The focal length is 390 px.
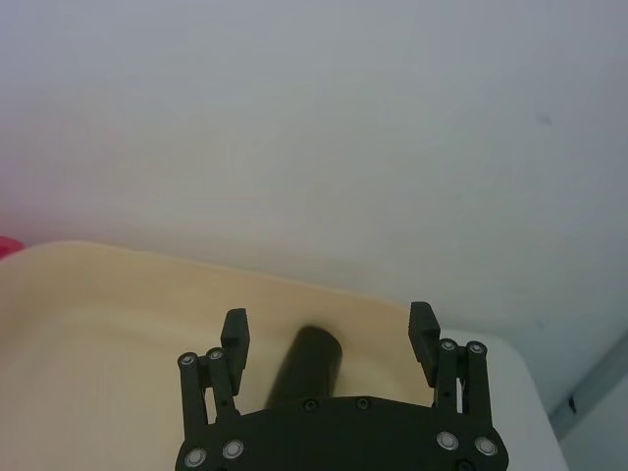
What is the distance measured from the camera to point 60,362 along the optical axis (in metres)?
0.31

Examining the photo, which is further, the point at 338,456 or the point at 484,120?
the point at 484,120

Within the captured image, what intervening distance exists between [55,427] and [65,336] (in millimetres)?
81

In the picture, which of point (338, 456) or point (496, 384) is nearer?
point (338, 456)

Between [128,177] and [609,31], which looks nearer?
[609,31]

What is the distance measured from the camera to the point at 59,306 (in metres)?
0.35

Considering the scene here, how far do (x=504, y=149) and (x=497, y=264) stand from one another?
0.392 ft

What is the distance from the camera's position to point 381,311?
33.5cm

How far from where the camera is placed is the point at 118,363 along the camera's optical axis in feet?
1.05

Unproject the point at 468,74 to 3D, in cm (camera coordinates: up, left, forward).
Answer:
(11.7, -11.0, 27.6)

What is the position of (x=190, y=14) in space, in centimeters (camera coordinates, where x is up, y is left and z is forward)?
(16.4, 9.3, 28.3)

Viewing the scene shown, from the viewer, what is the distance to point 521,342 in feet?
1.43

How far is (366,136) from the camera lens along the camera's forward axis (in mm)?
321

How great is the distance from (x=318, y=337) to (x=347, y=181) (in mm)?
143

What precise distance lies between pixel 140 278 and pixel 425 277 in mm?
275

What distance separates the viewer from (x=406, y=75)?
0.29m

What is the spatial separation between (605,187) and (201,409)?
342 mm

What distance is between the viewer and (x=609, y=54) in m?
0.25

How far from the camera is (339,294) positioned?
1.106 ft

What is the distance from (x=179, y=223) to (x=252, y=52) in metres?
0.19

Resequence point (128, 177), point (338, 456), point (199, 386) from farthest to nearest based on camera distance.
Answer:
point (128, 177), point (199, 386), point (338, 456)

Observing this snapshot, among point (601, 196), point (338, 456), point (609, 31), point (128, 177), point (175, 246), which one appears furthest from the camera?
point (175, 246)

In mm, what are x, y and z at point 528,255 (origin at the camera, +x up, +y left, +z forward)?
(-19, -199, 359)
